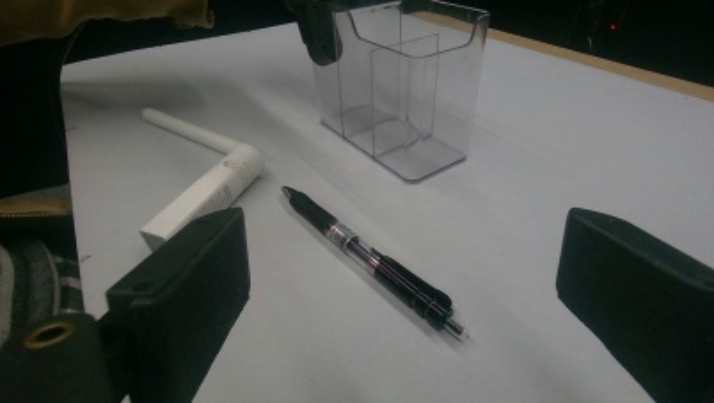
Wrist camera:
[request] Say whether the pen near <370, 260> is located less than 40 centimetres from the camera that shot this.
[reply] Yes
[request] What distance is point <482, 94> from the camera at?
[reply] Roughly 38.2 centimetres from the viewpoint.
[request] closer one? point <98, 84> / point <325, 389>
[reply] It's point <325, 389>.
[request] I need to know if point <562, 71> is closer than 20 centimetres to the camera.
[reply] No
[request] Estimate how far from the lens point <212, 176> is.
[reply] About 24.3 centimetres.
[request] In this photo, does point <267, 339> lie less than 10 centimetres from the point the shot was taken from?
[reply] No
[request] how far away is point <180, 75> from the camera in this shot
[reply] About 45.1 centimetres from the camera.
